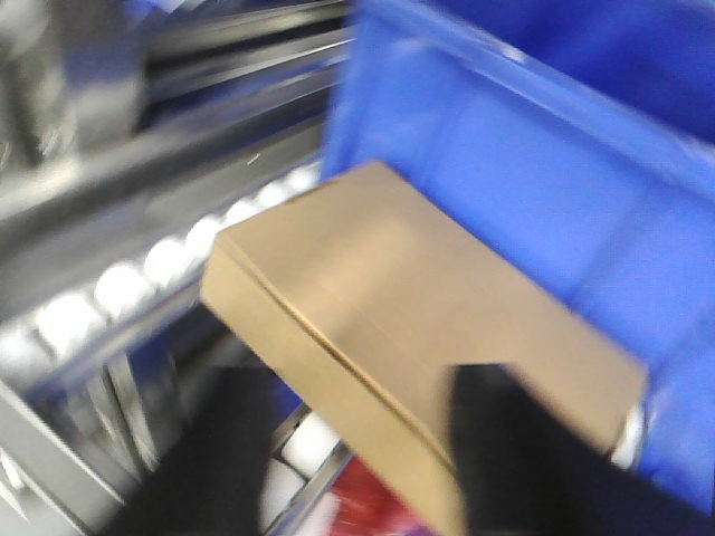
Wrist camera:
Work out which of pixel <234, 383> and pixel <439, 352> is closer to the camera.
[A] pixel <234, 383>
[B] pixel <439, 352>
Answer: [A] pixel <234, 383>
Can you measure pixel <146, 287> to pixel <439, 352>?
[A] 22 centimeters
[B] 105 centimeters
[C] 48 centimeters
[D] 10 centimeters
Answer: [A] 22 centimeters
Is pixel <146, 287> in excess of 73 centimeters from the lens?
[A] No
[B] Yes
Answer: [A] No
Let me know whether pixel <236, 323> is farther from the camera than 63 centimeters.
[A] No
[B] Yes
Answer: [A] No
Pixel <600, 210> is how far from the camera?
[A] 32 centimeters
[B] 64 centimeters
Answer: [A] 32 centimeters
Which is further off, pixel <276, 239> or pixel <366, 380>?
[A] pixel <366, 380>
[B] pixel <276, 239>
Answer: [B] pixel <276, 239>
